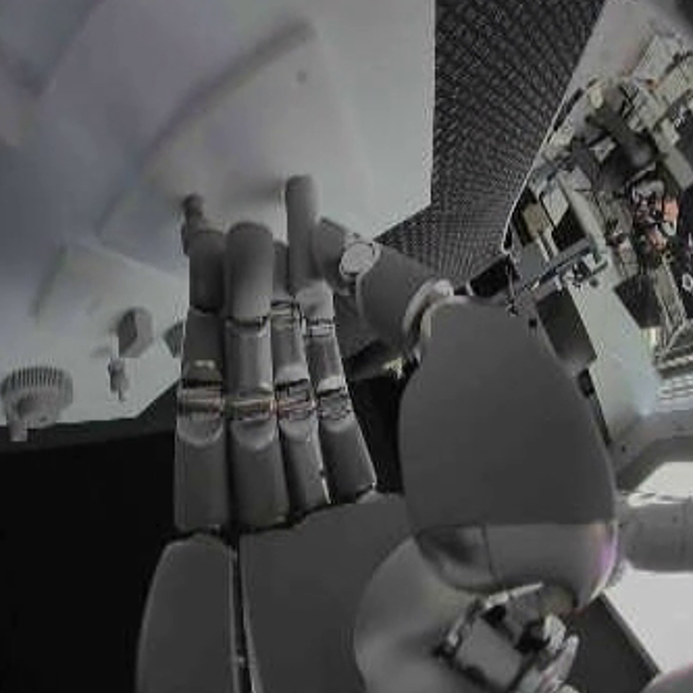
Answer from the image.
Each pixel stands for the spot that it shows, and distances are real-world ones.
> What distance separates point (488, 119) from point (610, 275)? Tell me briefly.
About 334.1 centimetres.
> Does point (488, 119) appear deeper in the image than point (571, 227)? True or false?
false
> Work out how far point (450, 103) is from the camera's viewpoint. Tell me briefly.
Around 12.8 centimetres.
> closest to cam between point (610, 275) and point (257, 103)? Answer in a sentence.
Point (257, 103) is nearer.
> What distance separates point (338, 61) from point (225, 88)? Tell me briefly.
Approximately 4.3 centimetres.
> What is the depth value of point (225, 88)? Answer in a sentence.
It's roughly 7.7 centimetres from the lens.
